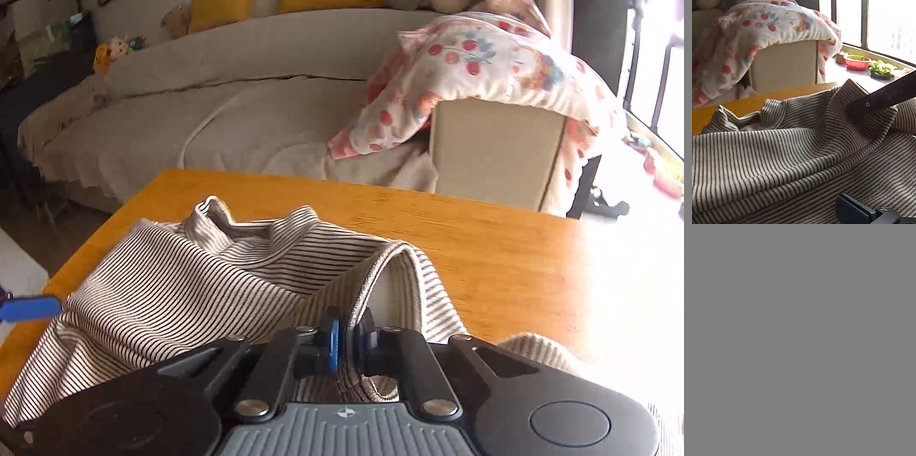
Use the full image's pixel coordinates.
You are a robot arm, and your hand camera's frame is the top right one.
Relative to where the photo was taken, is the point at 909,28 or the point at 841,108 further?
the point at 909,28

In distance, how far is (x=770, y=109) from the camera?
0.289 m

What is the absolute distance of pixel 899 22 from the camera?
97.63 inches

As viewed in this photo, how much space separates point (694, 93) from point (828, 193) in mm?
545

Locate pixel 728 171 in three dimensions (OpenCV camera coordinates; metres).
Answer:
(-0.062, 0.049, 0.176)

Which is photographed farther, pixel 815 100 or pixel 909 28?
pixel 909 28

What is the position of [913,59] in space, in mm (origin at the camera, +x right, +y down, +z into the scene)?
(1336, -653, 2478)

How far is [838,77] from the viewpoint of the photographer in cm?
239.9

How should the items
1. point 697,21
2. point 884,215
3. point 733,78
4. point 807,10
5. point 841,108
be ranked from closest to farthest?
point 884,215
point 841,108
point 733,78
point 807,10
point 697,21

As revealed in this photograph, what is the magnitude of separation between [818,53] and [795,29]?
0.147 meters

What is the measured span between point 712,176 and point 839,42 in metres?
0.713

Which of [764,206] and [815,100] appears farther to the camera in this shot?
[815,100]

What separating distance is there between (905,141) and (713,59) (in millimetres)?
554

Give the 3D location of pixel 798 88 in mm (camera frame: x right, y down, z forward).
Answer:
(-10, -47, 468)

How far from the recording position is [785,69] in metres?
0.709

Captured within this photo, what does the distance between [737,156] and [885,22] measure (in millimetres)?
2965

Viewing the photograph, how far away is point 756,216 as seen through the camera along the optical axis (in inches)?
6.23

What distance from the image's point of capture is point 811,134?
24.2cm

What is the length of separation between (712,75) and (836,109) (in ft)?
1.496

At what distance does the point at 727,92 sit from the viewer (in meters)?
0.648

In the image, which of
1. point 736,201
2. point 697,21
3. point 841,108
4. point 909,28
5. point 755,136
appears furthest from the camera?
point 909,28

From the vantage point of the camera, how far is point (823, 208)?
17.0cm

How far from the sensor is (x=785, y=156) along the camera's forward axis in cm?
21.0
